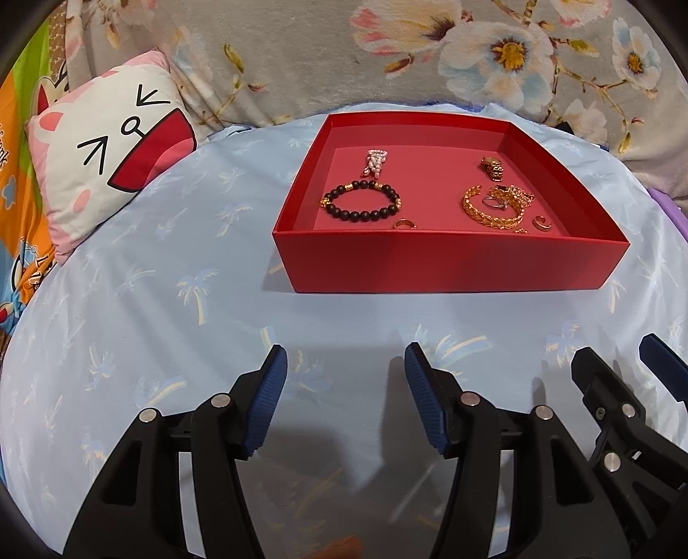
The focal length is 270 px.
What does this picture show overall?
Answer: A robot gripper is in front of an open red container of jewellery on a light blue patterned sheet, with a smiling-face pillow and floral fabric behind.
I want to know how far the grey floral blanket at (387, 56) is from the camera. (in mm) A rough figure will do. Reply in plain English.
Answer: That's 314 mm.
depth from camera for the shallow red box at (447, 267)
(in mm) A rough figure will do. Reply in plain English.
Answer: Maybe 135 mm.
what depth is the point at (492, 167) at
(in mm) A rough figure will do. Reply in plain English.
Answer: Somewhere near 234 mm.
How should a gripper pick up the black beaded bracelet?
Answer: Pinch the beaded band gently from both sides and lift it slowly, without pulling hard on the beads.
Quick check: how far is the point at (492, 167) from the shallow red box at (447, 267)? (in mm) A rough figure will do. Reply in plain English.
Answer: Close to 184 mm.
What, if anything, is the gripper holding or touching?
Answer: Nothing; its jaws are empty
